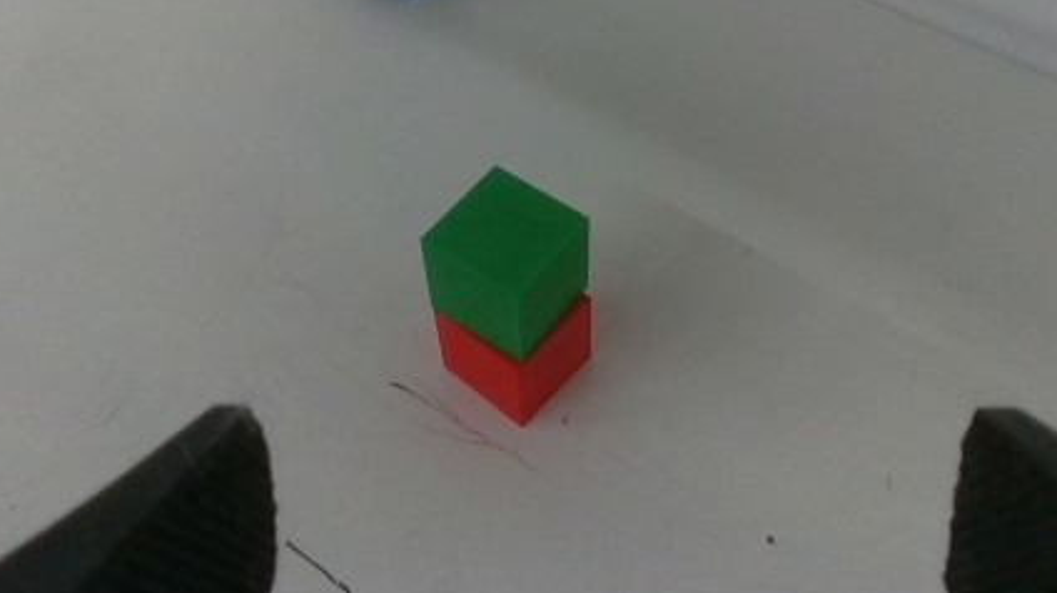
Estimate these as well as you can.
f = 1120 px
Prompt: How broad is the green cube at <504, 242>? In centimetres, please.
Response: 6.5 centimetres

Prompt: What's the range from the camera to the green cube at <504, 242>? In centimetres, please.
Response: I'd say 44.9 centimetres.

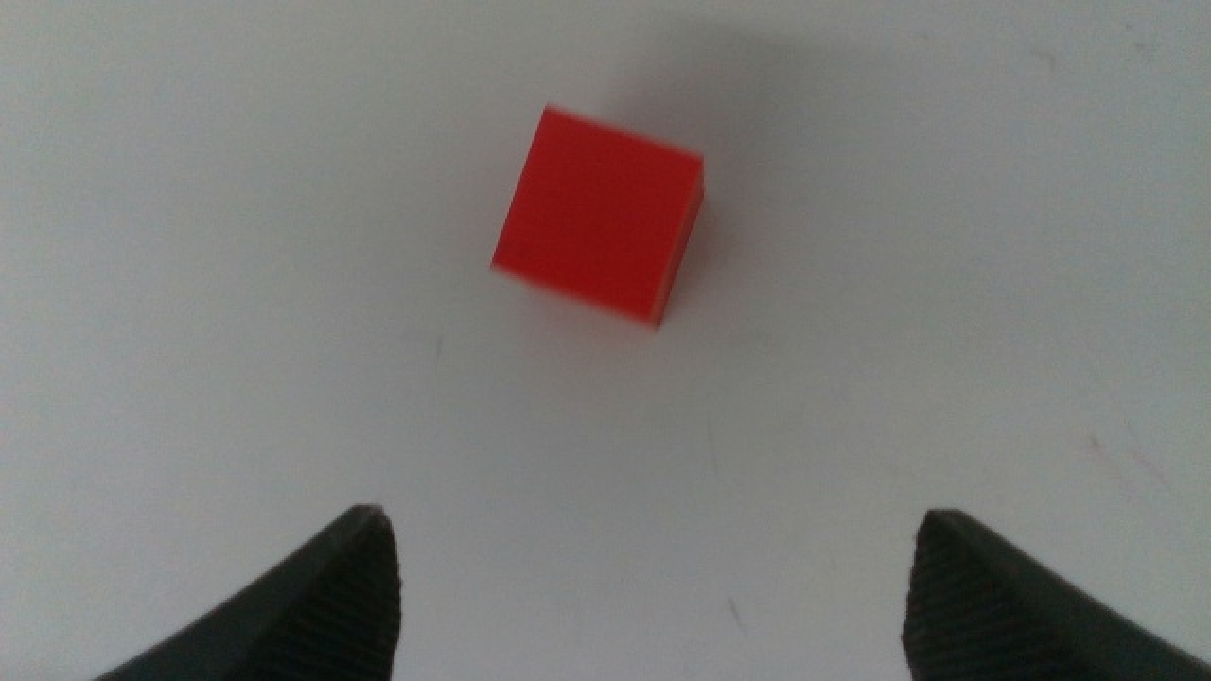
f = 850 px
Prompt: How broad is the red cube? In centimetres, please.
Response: 5.3 centimetres

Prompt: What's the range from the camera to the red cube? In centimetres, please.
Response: I'd say 25.4 centimetres.

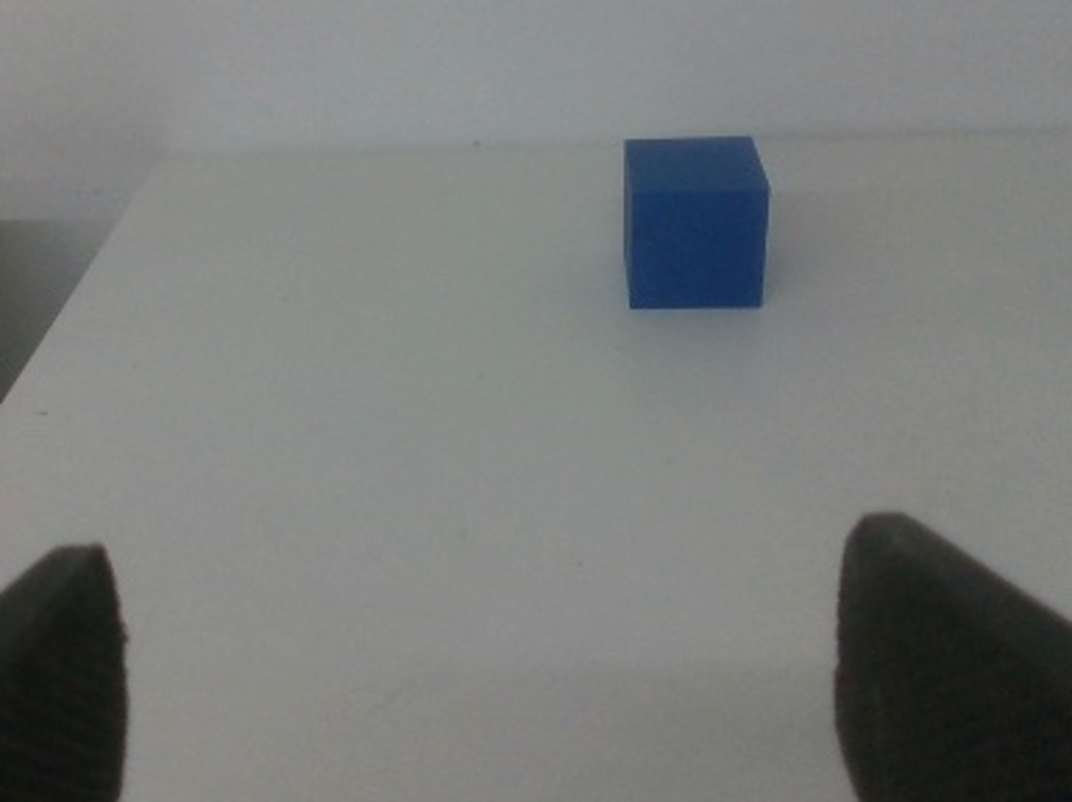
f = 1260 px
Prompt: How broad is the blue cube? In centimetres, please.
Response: 5.1 centimetres

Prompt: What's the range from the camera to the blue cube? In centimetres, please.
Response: I'd say 45.9 centimetres.

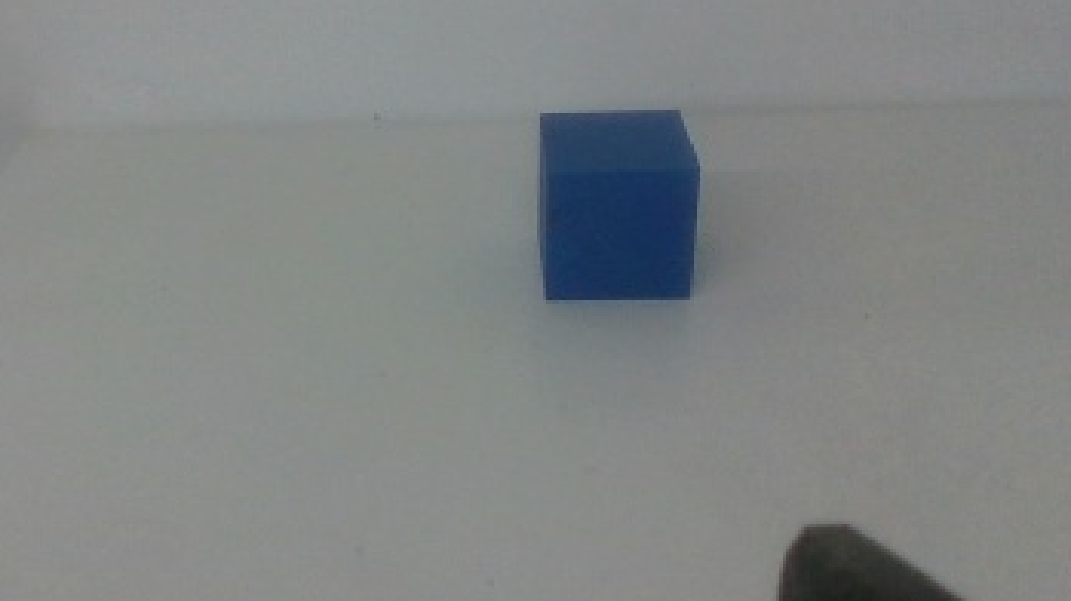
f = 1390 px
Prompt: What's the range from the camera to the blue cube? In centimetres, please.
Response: I'd say 45.9 centimetres.

